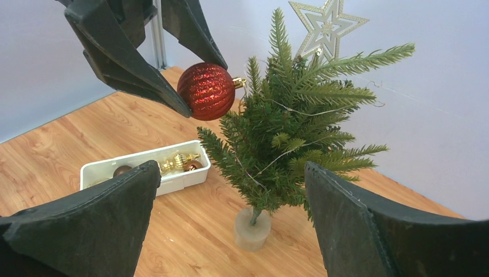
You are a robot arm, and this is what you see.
- If the shiny gold ball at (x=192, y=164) and the red glitter bauble were towed in a line straight toward the camera, would the shiny gold ball be in front?
= no
- If you spun the picture half a turn, which of the shiny gold ball or the red glitter bauble would sit lower in the frame?
= the red glitter bauble
- Dragging both straight at the camera, does the red glitter bauble reach it before the shiny gold ball?
= yes
